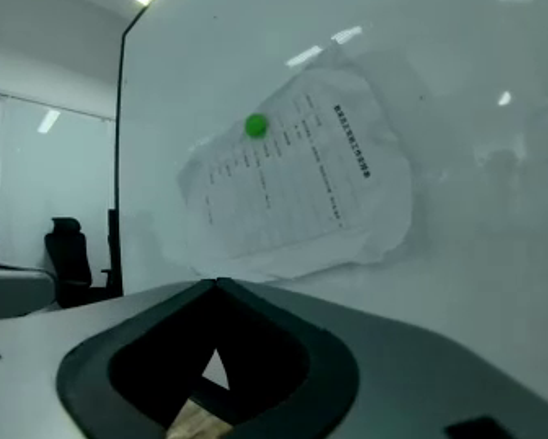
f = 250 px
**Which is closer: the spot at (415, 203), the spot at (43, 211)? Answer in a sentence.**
Of the spot at (43, 211) and the spot at (415, 203), the one nearer the lens is the spot at (415, 203).

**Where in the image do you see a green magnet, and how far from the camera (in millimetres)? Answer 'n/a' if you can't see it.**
(258, 124), 299 mm

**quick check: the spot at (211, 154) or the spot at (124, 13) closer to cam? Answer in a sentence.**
Between the spot at (124, 13) and the spot at (211, 154), the nearer to the camera turns out to be the spot at (211, 154).

